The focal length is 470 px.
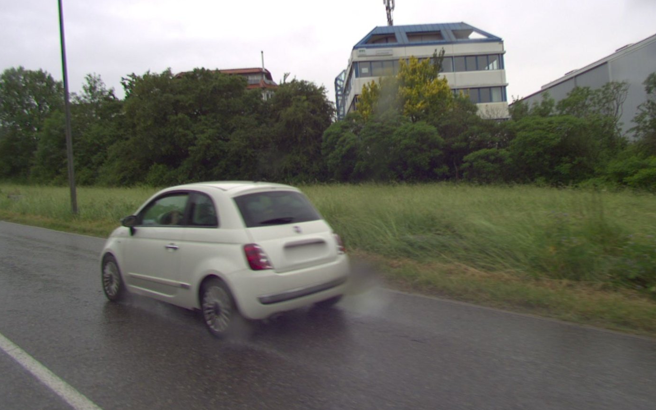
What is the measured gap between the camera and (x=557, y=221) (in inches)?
246

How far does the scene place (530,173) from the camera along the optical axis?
1139 inches

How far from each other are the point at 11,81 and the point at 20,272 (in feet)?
203

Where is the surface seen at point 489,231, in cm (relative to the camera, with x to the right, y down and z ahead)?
(236, 37, 682)

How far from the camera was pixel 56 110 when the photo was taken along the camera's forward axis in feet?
198

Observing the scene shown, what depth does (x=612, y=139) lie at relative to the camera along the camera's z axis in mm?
30114

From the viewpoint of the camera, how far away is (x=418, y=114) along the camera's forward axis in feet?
108

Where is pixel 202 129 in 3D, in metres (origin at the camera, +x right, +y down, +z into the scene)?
(-9.69, -5.66, 36.49)

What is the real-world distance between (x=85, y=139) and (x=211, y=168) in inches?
690

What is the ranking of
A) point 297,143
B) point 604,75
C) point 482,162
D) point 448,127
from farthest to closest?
point 604,75 > point 297,143 > point 448,127 > point 482,162

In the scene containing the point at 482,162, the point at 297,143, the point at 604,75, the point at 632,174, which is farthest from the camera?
the point at 604,75

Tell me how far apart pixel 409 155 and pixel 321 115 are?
1236cm

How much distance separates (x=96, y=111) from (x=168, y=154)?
2044 cm

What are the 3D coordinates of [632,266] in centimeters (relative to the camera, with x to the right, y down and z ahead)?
(347, 68, 529)

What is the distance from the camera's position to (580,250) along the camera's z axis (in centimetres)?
548

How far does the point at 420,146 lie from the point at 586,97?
12485 millimetres

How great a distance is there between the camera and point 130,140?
38871 mm

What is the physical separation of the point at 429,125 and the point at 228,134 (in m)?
16.1

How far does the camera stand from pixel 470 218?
7.56 meters

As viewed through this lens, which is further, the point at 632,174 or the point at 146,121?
the point at 146,121

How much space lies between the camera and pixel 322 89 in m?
42.0

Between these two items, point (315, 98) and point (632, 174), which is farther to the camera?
point (315, 98)

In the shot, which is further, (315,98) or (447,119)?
(315,98)
